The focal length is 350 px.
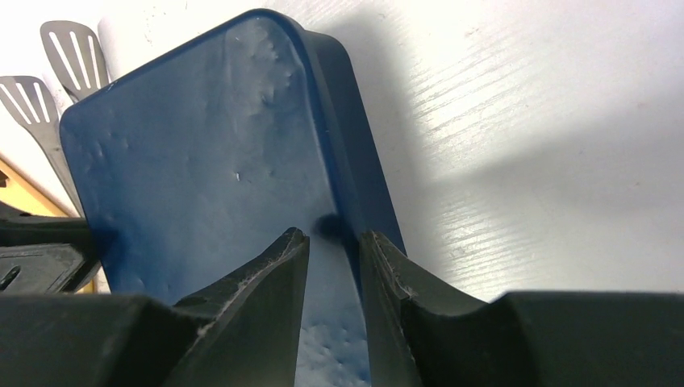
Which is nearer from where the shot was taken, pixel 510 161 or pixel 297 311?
pixel 297 311

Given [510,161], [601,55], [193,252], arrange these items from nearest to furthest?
[601,55]
[510,161]
[193,252]

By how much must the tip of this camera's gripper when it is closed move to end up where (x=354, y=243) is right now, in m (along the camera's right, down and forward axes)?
(0.009, 0.003, 0.001)

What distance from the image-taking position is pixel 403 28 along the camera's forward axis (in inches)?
6.90

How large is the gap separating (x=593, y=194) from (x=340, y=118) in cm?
11.6

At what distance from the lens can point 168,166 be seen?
0.18m

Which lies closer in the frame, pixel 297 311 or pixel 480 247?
pixel 297 311

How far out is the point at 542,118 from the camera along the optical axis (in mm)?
154

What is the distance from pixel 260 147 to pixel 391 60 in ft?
0.27

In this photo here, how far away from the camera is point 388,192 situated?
0.20 meters

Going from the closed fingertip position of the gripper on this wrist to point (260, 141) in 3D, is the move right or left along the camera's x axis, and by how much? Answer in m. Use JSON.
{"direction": "left", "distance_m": 0.033}

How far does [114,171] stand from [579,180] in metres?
0.24

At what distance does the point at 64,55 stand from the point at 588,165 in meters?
0.37

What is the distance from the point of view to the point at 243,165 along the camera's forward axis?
16.5 cm

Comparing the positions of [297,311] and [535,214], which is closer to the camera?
[297,311]

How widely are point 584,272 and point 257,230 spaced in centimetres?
15.4

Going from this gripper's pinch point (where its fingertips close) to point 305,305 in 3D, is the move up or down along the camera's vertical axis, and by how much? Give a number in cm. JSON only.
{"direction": "down", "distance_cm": 3.5}

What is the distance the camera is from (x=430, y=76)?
6.86 inches

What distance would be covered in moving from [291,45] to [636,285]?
181mm

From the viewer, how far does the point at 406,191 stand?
0.641 feet

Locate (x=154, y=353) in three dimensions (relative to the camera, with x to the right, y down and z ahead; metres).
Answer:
(-0.019, 0.016, 0.035)

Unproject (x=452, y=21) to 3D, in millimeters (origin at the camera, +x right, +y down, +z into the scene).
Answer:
(53, -81, 163)

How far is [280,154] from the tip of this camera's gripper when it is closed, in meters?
0.04

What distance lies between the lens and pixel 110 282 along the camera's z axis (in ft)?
0.74

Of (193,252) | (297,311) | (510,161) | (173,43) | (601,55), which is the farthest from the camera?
(173,43)

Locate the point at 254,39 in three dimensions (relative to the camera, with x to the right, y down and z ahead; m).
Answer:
(-0.036, -0.065, 0.148)

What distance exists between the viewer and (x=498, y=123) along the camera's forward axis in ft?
0.54
